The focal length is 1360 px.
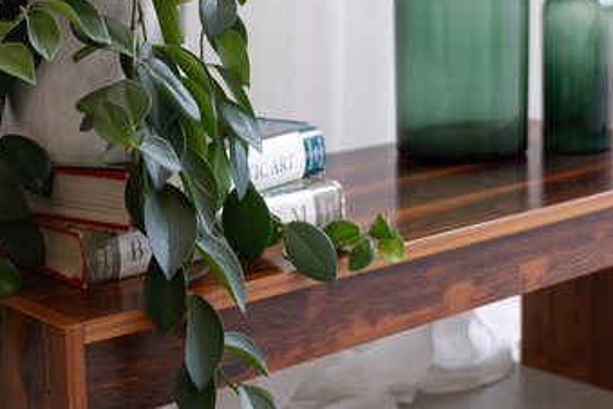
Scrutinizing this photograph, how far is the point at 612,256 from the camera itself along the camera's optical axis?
1.72 metres

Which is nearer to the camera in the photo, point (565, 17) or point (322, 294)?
point (322, 294)

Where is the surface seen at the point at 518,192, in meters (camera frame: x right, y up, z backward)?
(0.26, 0.01, -1.66)

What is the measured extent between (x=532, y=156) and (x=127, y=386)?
2.76 ft

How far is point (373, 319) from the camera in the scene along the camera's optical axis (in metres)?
1.44

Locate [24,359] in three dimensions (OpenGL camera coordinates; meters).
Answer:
(-0.25, -0.14, -1.23)

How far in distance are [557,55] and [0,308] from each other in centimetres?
97

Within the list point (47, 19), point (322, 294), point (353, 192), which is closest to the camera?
point (47, 19)

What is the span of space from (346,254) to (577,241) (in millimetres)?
411

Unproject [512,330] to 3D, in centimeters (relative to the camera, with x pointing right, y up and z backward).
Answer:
(36, -22, -239)

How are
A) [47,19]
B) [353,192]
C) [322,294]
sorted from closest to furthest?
[47,19] → [322,294] → [353,192]

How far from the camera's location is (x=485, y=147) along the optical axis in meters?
1.84

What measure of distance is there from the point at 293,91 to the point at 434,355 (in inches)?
20.3

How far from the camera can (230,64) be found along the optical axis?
1.31m

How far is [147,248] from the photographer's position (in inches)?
51.7

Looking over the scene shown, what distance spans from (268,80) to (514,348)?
27.7 inches

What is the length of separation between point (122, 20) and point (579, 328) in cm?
124

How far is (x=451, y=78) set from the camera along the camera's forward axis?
183 centimetres

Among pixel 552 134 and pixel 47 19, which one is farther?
pixel 552 134

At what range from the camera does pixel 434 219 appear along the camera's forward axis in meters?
1.52

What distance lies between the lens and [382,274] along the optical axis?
1.43 meters

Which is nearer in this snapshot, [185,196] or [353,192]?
[185,196]

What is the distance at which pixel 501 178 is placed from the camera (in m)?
1.75
